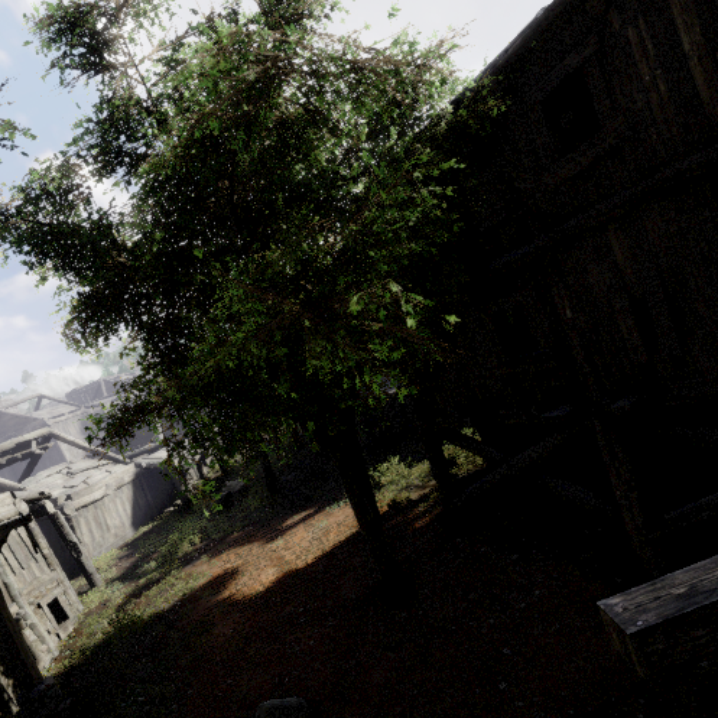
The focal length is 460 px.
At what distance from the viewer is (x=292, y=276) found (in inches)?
217

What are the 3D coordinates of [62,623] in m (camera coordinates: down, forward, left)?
(8.65, 13.79, 9.70)

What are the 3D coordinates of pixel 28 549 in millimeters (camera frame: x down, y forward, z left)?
(6072, 13561, 10554)

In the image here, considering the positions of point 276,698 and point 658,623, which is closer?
point 658,623

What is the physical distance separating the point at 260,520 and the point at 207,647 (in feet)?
24.0

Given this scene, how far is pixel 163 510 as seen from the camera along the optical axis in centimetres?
2397

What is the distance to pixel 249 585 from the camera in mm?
12741

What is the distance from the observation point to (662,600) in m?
1.57

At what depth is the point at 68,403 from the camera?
47.7 m

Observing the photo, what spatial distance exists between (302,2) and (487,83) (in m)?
3.38

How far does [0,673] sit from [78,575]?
29.8 feet

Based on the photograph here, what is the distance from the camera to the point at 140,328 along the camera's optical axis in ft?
30.9

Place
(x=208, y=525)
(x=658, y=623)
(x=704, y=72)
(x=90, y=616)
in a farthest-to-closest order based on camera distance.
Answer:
1. (x=208, y=525)
2. (x=90, y=616)
3. (x=704, y=72)
4. (x=658, y=623)

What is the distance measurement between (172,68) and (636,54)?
6.27 metres

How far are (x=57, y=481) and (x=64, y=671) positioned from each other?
36.7ft

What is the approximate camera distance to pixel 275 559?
45.6ft

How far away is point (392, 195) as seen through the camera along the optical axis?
5.16 metres

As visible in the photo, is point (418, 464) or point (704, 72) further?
point (418, 464)

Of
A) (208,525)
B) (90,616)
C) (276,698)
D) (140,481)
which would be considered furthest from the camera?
(140,481)

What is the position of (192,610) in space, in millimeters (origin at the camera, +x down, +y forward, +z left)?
(7254, 12438, 4798)

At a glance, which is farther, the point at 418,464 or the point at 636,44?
the point at 418,464

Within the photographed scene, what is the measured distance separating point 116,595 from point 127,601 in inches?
53.5

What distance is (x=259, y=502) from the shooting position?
64.8 ft
